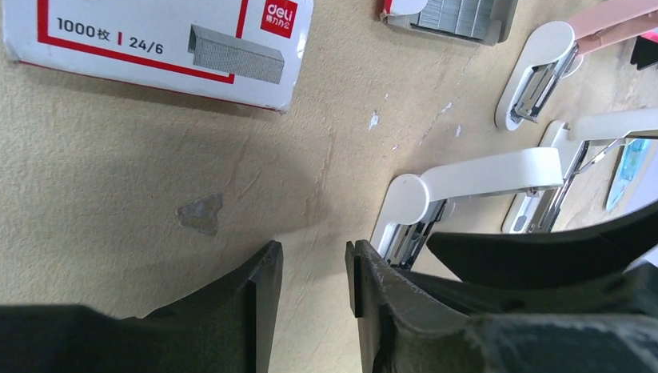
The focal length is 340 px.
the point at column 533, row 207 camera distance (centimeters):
28
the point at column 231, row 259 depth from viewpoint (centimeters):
14
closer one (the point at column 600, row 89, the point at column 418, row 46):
point at column 418, row 46
